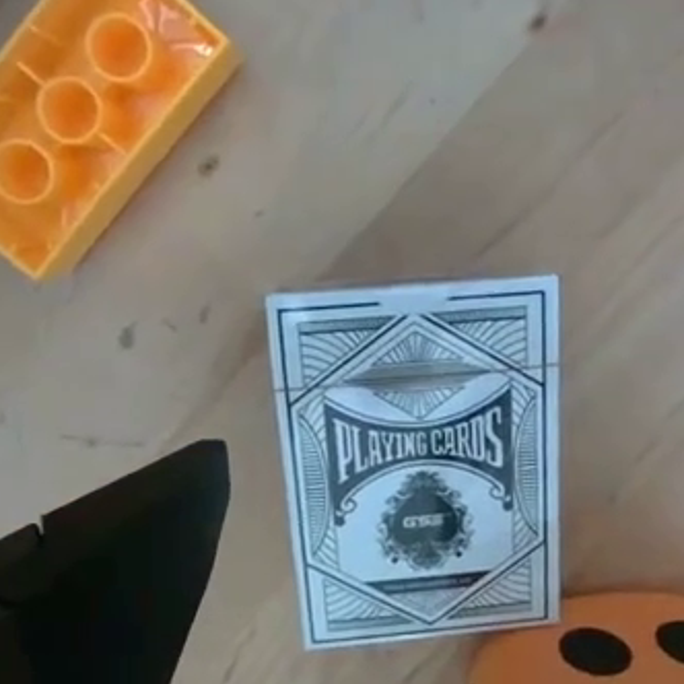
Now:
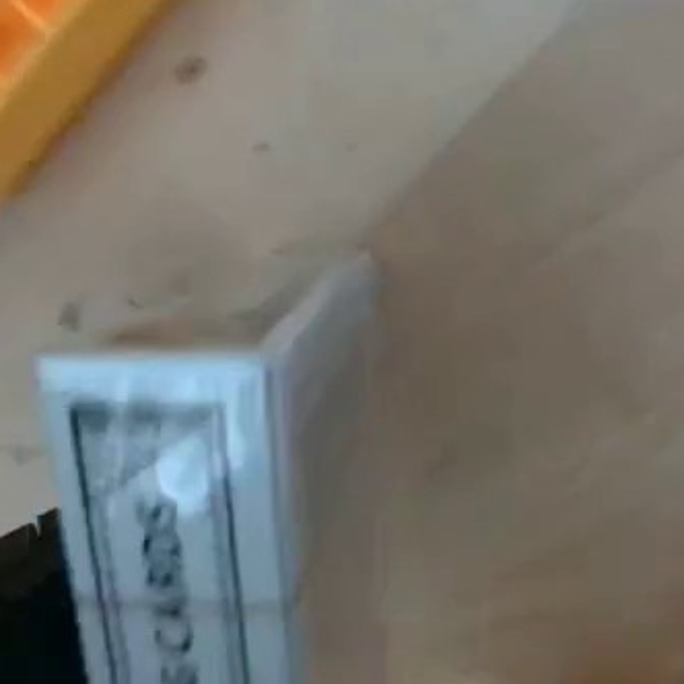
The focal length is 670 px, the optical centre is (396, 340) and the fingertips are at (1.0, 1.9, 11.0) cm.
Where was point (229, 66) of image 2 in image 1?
[233, 163]
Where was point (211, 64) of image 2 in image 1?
[221, 162]
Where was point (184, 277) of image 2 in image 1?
[205, 305]
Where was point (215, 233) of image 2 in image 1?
[227, 273]
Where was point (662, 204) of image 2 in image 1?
[536, 233]
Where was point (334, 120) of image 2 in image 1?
[307, 193]
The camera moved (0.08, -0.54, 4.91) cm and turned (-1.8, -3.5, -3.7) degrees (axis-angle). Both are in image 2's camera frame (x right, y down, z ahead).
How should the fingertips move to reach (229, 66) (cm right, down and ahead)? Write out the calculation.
Match in image 1: (233, 163)
Lens distortion: small
With the camera's turn undone = (233, 163) rotated by (1.8, 3.5, 3.7) degrees = (287, 134)
Disparity in y = 134 - 66 = 68 px
Pixels from centre = 134 - 340 = -206 px
Depth = (focal length * move down - pixels from centre * move ahead) / disparity = (670 * (-0.54) - (-206) * 4.91) / 68 = (-361.8 - (-1011.46)) / 68 = 649.66 / 68 = 9.6 cm
Right of the camera = (x - centre x) * depth / focal length = (229 - 396) * 9.6 / 670 = -2.4 cm
Down from the camera = (y - centre y) * depth / focal length = (66 - 340) * 9.6 / 670 = -3.9 cm
Offset = (right, down, depth) - fingertips = (-2.4, -3.9, 9.6) - (1.0, 1.9, 11.0) = (-3.4, -5.8, -1.4) cm
Between the fingers? no
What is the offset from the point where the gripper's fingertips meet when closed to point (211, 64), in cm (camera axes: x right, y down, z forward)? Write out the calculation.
Match in image 1: (221, 162)
Lens distortion: small
With the camera's turn undone = (221, 162) rotated by (1.8, 3.5, 3.7) degrees = (275, 132)
Disparity in y = 132 - 64 = 68 px
Pixels from centre = 132 - 340 = -208 px
Depth = (focal length * move down - pixels from centre * move ahead) / disparity = (670 * (-0.54) - (-208) * 4.91) / 68 = (-361.8 - (-1021.28)) / 68 = 659.48 / 68 = 9.7 cm
Right of the camera = (x - centre x) * depth / focal length = (211 - 396) * 9.7 / 670 = -2.7 cm
Down from the camera = (y - centre y) * depth / focal length = (64 - 340) * 9.7 / 670 = -4.0 cm
Offset = (right, down, depth) - fingertips = (-2.7, -4.0, 9.7) - (1.0, 1.9, 11.0) = (-3.7, -5.9, -1.3) cm
Between the fingers? no
